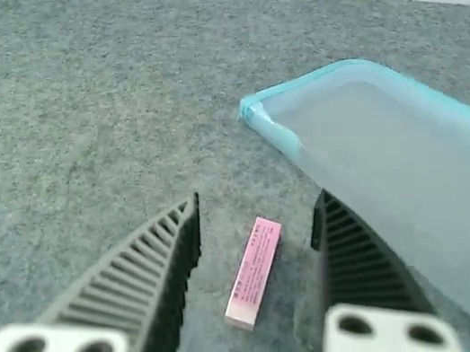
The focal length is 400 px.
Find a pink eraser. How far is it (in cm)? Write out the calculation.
Pixel: (254, 271)
Opposite edges: (237, 326), (269, 220)
Apparent span = sqrt((269 - 237)^2 + (326 - 220)^2) = 111 px
Actual span ≈ 5.5 cm
Depth = focal length * actual span / apparent span = 400 * 5.5 / 111 = 19.8 cm
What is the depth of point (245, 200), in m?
0.248
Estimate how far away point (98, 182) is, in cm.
25.8
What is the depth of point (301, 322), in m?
0.206
